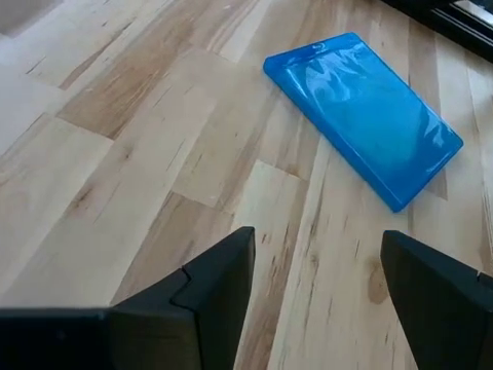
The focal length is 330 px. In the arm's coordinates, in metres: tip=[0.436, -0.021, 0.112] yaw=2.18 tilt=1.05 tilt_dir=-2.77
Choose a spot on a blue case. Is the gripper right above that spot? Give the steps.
Blue case: at (391, 138)
Spot straight below the gripper: (244, 326)
Gap right in the picture ≈ 0.115 m
Gap up in the picture ≈ 0.168 m
Picture right, in the arm's axes = (cos(yaw), sin(yaw)) = (cos(2.18), sin(2.18)) = (-0.572, 0.820)
Picture up, in the arm's axes = (-sin(yaw), cos(yaw)) = (-0.820, -0.572)
Move = gap right · picture right + gap up · picture up = 0.115 · (-0.572, 0.820) + 0.168 · (-0.820, -0.572) = (-0.204, -0.002) m
Goal = tip + move = (0.436, -0.021) + (-0.204, -0.002) = (0.232, -0.023) m
Distance to move = √((-0.204)² + (-0.002)²) = 0.204 m
Lined up (within 0.02 m)? 0.204 ≥ 0.02, so no
